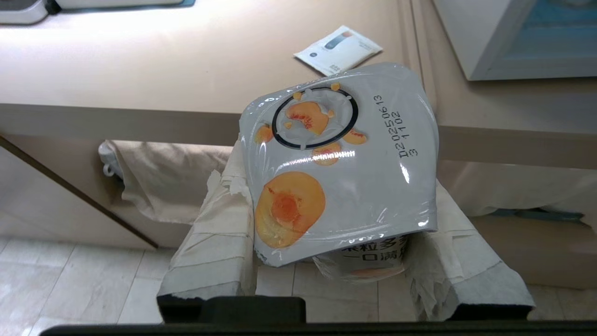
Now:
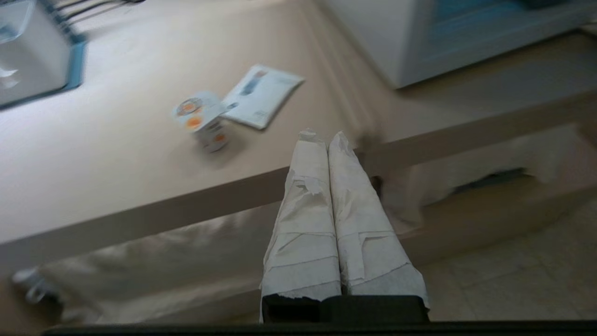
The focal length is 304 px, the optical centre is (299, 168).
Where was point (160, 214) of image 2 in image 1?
[226, 126]
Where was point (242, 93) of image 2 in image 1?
[325, 47]
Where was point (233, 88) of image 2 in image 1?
[319, 40]
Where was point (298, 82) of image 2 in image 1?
[376, 51]
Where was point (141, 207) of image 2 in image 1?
[214, 114]
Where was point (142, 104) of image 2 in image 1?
[237, 34]
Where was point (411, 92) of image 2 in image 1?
[481, 88]
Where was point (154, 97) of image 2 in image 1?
[249, 30]
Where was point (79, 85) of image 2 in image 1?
[192, 4]
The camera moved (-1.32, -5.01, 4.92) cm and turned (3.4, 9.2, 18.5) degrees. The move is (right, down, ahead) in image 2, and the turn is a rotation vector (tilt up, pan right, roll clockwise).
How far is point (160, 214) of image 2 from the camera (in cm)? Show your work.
Same point in image 1: (226, 126)
Lens distortion: small
Without the rotation = (226, 126) rotated by (-3.4, -9.2, -18.5) degrees = (166, 177)
Disparity in y = 177 - 214 = -37 px
Pixels from centre = 177 - 168 = 9 px
Depth = (focal length * move down - pixels from centre * move ahead) / disparity = (304 * (-5.01) - 9 * 4.92) / (-37) = (-1523.04 - 44.28) / (-37) = -1567.32 / (-37) = 42.4 cm
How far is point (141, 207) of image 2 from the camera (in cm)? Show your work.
Same point in image 1: (214, 114)
Lens distortion: small
Without the rotation = (214, 114) rotated by (-3.4, -9.2, -18.5) degrees = (149, 169)
Disparity in y = 169 - 207 = -38 px
Pixels from centre = 169 - 168 = 1 px
Depth = (focal length * move down - pixels from centre * move ahead) / disparity = (304 * (-5.01) - 1 * 4.92) / (-38) = (-1523.04 - 4.92) / (-38) = -1527.96 / (-38) = 40.2 cm
